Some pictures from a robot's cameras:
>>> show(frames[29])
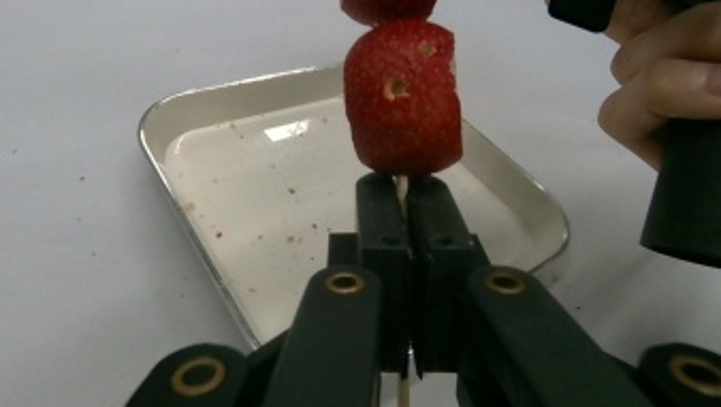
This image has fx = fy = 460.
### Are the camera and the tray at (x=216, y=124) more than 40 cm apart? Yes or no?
no

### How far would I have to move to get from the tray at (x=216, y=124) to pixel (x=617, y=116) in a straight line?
16.9 cm

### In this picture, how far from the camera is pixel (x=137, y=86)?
23.2 cm

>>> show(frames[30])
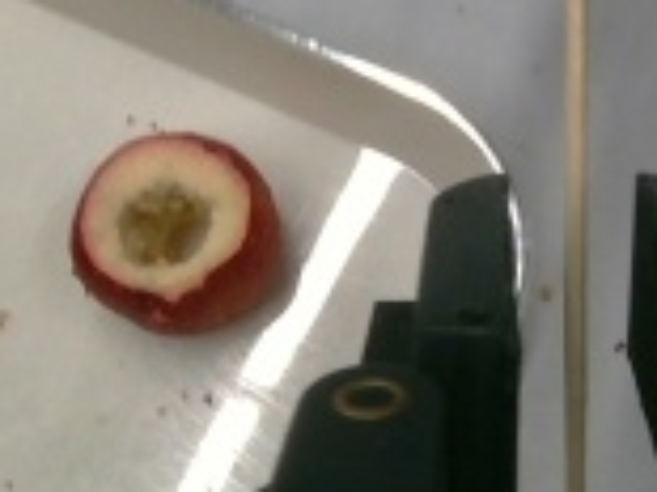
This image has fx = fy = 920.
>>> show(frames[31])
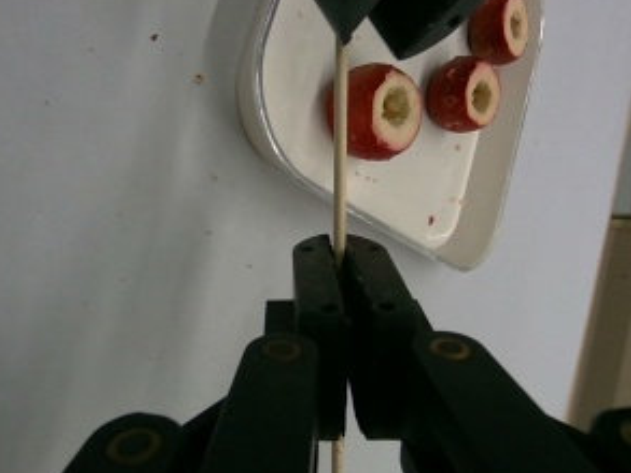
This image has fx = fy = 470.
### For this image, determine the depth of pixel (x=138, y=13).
11.2 cm

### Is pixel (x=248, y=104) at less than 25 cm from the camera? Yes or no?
yes

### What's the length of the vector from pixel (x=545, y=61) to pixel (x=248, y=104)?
23.9 cm

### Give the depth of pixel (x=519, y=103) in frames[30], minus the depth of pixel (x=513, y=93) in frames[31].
-7.0 cm

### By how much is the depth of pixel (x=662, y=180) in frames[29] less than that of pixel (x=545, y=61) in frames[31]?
16.9 cm

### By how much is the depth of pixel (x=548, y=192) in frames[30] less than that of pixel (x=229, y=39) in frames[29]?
12.7 cm

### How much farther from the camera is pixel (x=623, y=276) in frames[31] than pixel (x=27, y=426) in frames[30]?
118.1 cm

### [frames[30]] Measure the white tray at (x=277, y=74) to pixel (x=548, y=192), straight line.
5.1 cm

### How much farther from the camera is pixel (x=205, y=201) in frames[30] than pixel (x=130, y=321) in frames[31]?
2.4 cm

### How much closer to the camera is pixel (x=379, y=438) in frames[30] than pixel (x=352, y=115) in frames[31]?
8.1 cm

